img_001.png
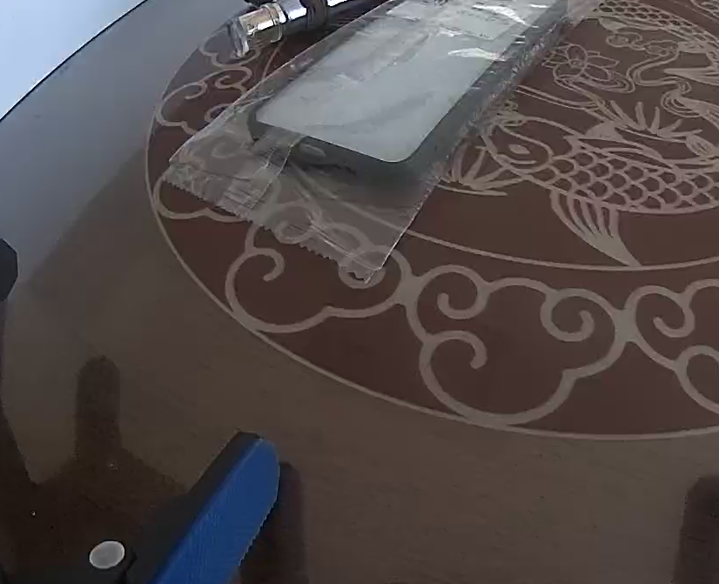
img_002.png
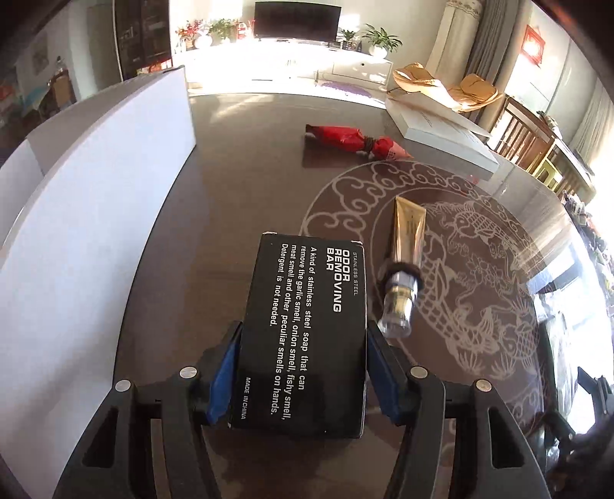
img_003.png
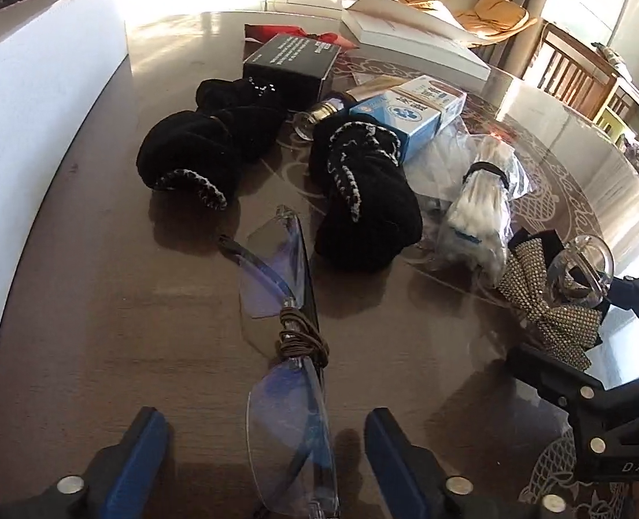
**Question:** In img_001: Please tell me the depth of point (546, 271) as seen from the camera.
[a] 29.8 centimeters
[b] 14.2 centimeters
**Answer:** [b] 14.2 centimeters

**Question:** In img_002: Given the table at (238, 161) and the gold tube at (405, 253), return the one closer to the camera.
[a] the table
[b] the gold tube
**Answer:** [b] the gold tube

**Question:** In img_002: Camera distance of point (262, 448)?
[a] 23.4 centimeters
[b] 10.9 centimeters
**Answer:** [b] 10.9 centimeters

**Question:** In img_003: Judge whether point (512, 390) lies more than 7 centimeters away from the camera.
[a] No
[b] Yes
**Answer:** [b] Yes

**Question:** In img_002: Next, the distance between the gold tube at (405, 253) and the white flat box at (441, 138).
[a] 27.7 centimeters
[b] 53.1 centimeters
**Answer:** [a] 27.7 centimeters

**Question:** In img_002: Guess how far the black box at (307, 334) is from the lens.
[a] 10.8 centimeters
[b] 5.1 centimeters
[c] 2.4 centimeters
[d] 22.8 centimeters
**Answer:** [a] 10.8 centimeters

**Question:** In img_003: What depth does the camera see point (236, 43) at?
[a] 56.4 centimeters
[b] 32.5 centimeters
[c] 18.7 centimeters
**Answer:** [b] 32.5 centimeters

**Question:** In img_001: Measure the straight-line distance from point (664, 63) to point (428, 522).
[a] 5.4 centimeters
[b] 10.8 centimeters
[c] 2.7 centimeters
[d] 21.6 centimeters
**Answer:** [d] 21.6 centimeters

